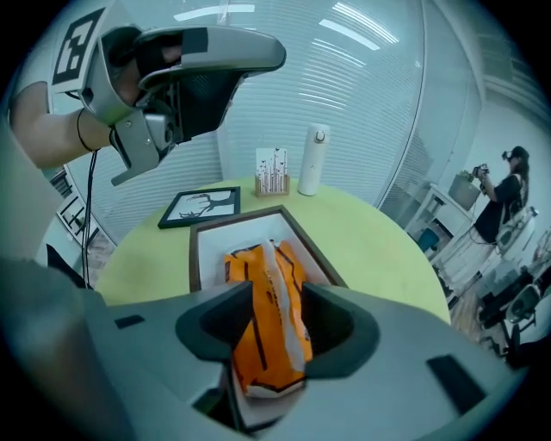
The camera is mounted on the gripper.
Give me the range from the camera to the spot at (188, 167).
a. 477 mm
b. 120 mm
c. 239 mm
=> a
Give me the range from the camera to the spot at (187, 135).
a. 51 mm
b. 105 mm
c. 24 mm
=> b
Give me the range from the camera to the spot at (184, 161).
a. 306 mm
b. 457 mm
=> b
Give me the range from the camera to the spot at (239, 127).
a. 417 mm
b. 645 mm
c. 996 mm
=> a
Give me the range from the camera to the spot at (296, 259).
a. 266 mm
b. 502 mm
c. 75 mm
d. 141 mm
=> d
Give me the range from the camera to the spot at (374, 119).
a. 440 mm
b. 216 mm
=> a
